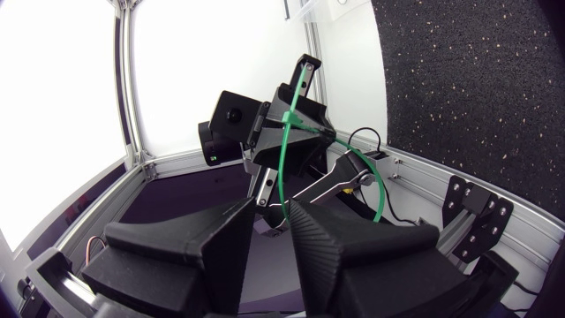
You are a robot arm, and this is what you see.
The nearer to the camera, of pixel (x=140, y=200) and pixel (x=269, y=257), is pixel (x=269, y=257).
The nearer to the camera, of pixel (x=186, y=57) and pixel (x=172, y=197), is pixel (x=186, y=57).
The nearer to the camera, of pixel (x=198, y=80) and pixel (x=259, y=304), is pixel (x=198, y=80).
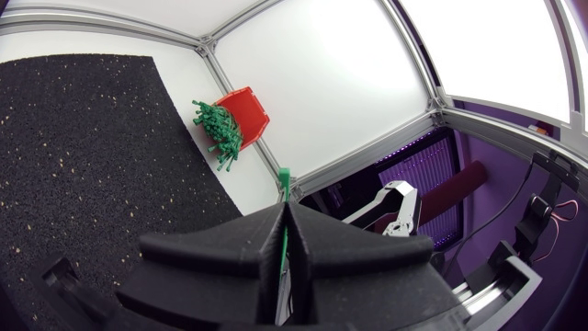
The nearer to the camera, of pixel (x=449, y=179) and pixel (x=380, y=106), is pixel (x=380, y=106).
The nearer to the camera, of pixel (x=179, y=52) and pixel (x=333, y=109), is pixel (x=179, y=52).
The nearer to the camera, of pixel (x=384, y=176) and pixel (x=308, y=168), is pixel (x=308, y=168).
